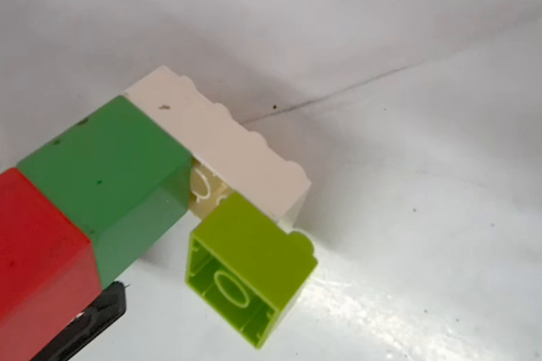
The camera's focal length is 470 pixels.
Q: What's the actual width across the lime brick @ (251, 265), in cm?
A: 3.2 cm.
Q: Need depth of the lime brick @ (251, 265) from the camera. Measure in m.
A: 0.126 m.
